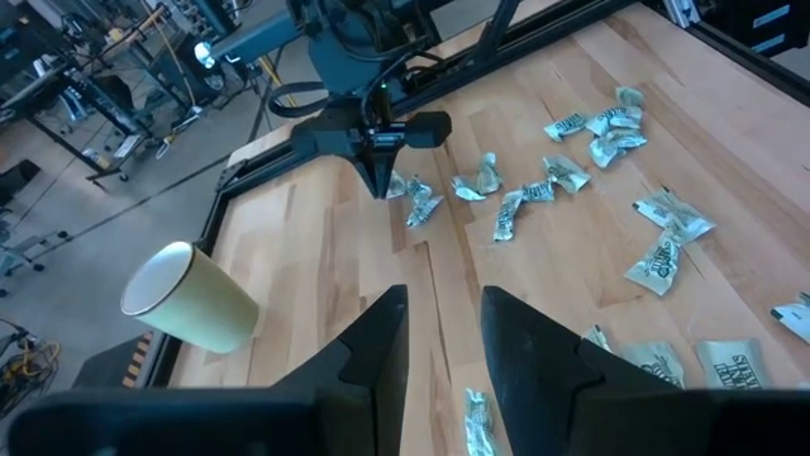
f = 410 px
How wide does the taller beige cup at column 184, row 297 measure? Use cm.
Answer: Probably around 8.7 cm.
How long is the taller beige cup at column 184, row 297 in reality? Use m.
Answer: Roughly 0.140 m at its longest.
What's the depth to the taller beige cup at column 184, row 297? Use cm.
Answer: It's about 41.8 cm away.
